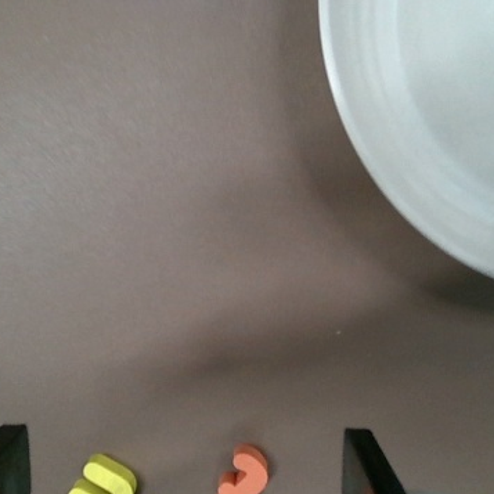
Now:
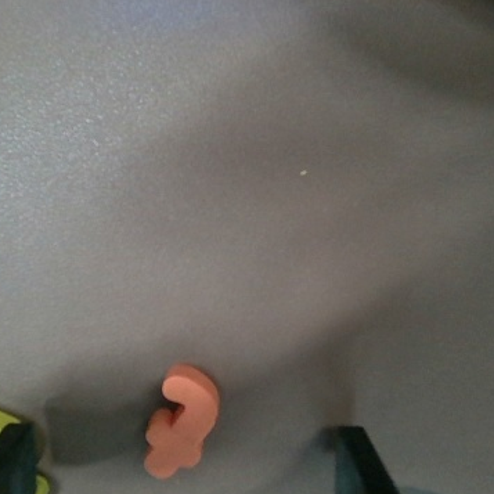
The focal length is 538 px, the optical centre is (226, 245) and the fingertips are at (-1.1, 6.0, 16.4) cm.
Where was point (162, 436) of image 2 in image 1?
[228, 491]
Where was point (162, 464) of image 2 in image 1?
out of view
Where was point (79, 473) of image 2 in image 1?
out of view
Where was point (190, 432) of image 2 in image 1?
[248, 490]
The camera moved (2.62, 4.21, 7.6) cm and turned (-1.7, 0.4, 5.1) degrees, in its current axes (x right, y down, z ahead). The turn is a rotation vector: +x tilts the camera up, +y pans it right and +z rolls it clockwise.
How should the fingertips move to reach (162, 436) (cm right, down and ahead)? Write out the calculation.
Same point in image 1: (228, 491)
Lens distortion: small
Without the rotation = (228, 491) rotated by (1.7, -0.4, -5.1) degrees = (245, 471)
Shift in x = 245 - 162 = 83 px
Pixels from centre = 245 - 226 = 19 px
Depth = (focal length * move right - pixels from centre * move ahead) / shift = (538 * 2.62 - 19 * 7.6) / 83 = (1409.56 - 144.4) / 83 = 1265.16 / 83 = 15.2 cm
Right of the camera = (x - centre x) * depth / focal length = (162 - 226) * 15.2 / 538 = -1.8 cm
Down from the camera = (y - centre y) * depth / focal length = (436 - 245) * 15.2 / 538 = 5.4 cm
Offset = (right, down, depth) - fingertips = (-1.8, 5.4, 15.2) - (-1.1, 6.0, 16.4) = (-0.7, -0.6, -1.2) cm
Between the fingers? yes
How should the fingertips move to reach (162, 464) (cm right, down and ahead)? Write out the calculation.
Same point in image 1: out of view, so can't triangulate
Estimated depth: about 14.9 cm
Right of the camera = (x - centre x) * depth / focal length = (162 - 226) * 14.9 / 538 = -1.8 cm
Down from the camera = (y - centre y) * depth / focal length = (464 - 245) * 14.9 / 538 = 6.1 cm
Offset = (right, down, depth) - fingertips = (-1.8, 6.1, 14.9) - (-1.1, 6.0, 16.4) = (-0.7, 0.1, -1.5) cm
Between the fingers? yes
